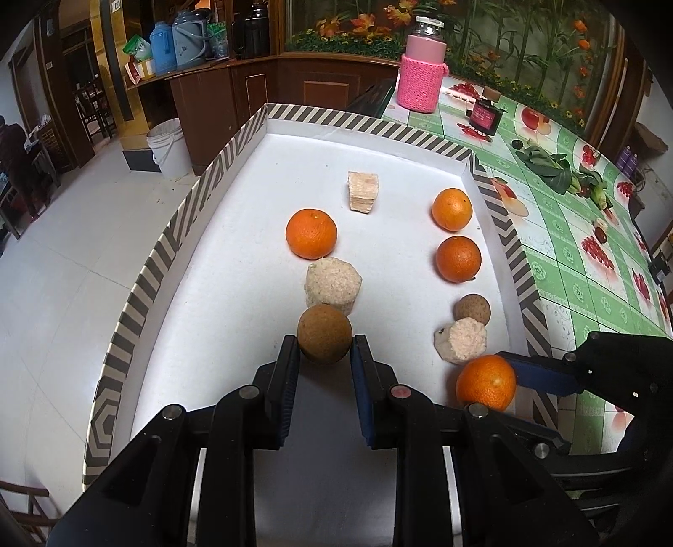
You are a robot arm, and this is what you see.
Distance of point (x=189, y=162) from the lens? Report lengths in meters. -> 1.433 m, roughly.
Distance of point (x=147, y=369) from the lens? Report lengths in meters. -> 0.107 m, roughly.
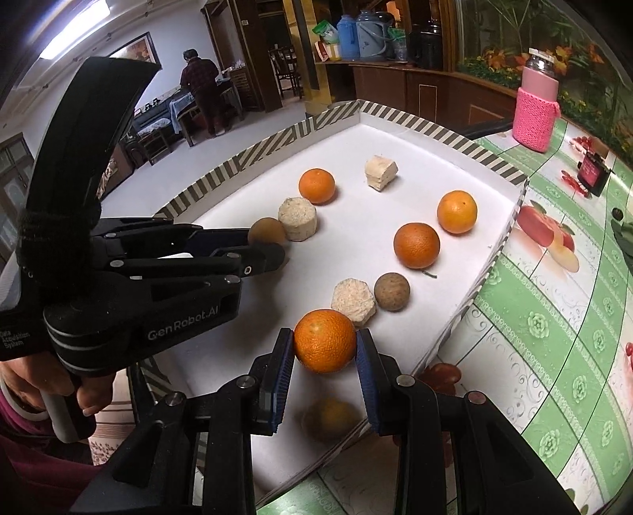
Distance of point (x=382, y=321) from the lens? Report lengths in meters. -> 0.141 m, roughly.
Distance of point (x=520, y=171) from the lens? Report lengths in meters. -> 0.159 m, roughly.
